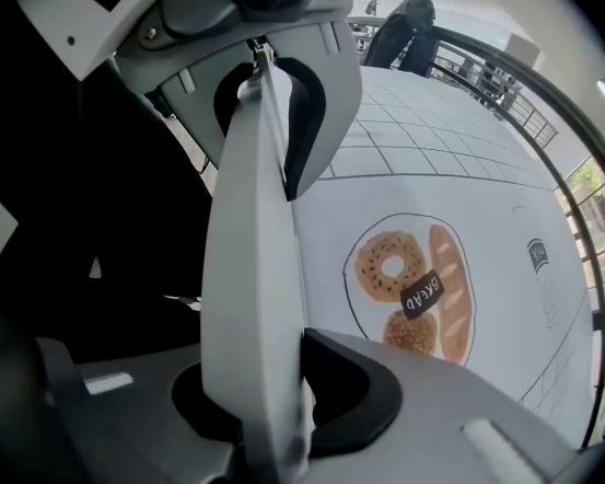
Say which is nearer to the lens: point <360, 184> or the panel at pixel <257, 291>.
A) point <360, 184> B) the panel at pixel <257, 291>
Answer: B
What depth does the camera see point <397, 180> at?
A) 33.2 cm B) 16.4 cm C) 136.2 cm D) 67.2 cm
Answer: B
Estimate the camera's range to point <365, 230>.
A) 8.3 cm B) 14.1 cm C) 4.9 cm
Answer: B
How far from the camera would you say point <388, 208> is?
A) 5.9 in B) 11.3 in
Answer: A
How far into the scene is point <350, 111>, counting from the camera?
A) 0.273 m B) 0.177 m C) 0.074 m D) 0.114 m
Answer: C
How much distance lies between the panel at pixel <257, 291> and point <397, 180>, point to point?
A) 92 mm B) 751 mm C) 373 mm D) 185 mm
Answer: D
